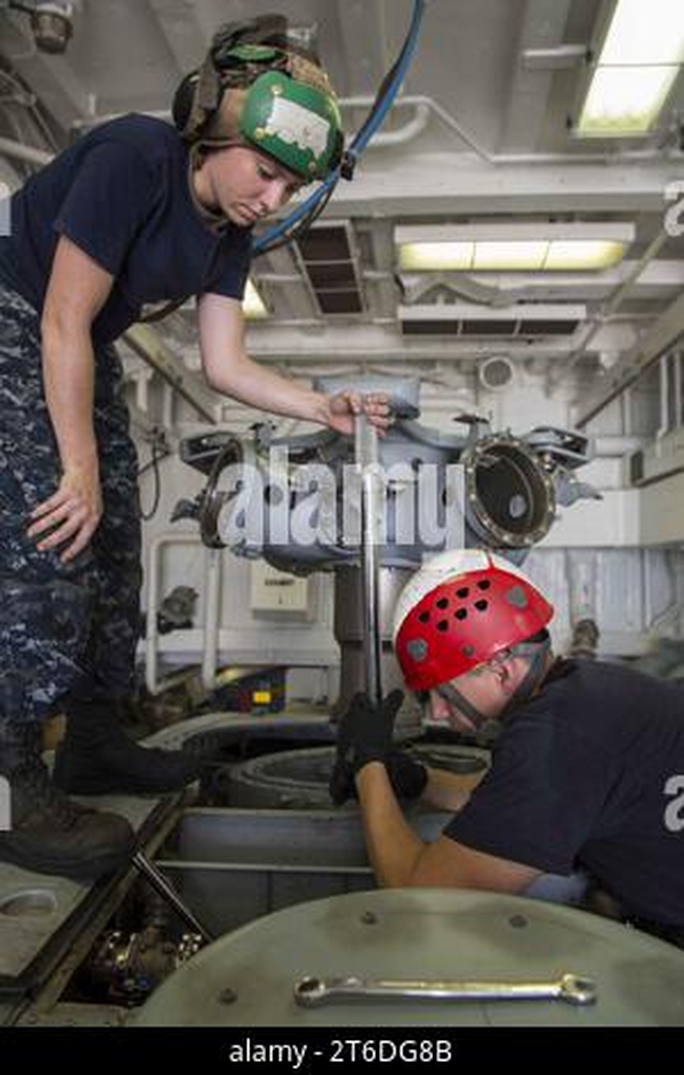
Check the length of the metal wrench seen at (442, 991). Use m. It's about 0.31 m long.
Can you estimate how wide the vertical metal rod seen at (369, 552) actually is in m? Somewhere near 0.03 m.
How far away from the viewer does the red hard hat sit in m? Estimated at 1.64 m.
